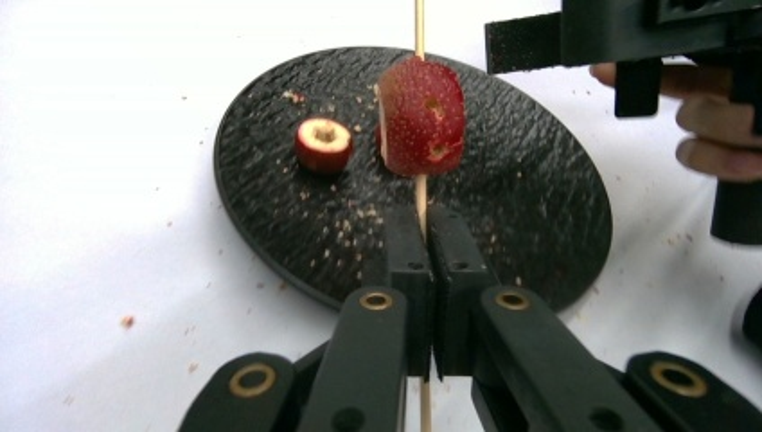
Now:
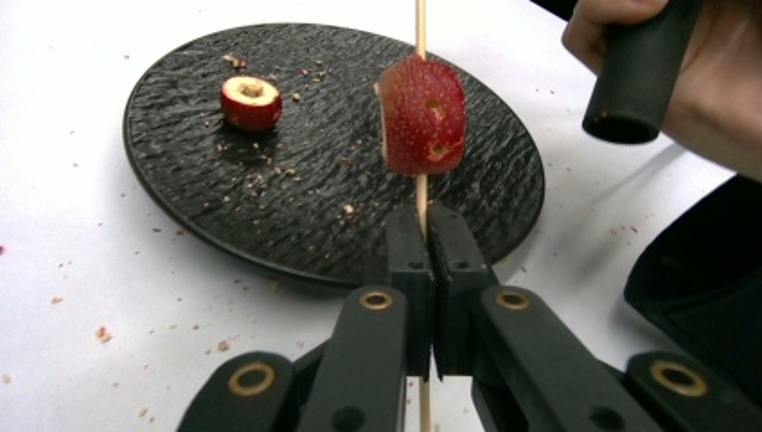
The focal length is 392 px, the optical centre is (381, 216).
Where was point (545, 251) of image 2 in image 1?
[613, 269]
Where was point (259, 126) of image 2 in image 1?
[335, 169]
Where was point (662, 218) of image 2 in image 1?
hidden
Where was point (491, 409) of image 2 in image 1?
on the gripper
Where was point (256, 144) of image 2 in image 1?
[333, 187]
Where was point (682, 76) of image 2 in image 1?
out of view
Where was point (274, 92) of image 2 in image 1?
[345, 135]
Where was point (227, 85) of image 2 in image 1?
[301, 130]
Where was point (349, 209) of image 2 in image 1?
hidden
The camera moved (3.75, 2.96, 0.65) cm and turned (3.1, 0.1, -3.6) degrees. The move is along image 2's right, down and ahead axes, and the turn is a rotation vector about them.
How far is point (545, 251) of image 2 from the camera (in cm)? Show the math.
Same point in image 1: (613, 269)
Lens distortion: small
Corrected for the turn = (613, 269) rotated by (-3.1, -0.1, 3.6) degrees = (610, 305)
Parallax in x = 610 - 545 = 65 px
Pixels from centre = 610 - 381 = 229 px
Depth = (focal length * move right - pixels from centre * move ahead) / parallax = (392 * 3.75 - 229 * 0.65) / 65 = (1470 - 148.85) / 65 = 1321.15 / 65 = 20.3 cm
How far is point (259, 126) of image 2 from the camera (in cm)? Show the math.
Same point in image 1: (335, 169)
Lens distortion: small
Corrected for the turn = (335, 169) rotated by (-3.1, -0.1, 3.6) degrees = (337, 188)
Parallax in x = 337 - 259 = 78 px
Pixels from centre = 337 - 381 = -44 px
Depth = (focal length * move right - pixels from centre * move ahead) / parallax = (392 * 3.75 - (-44) * 0.65) / 78 = (1470 - (-28.6)) / 78 = 1498.6 / 78 = 19.2 cm
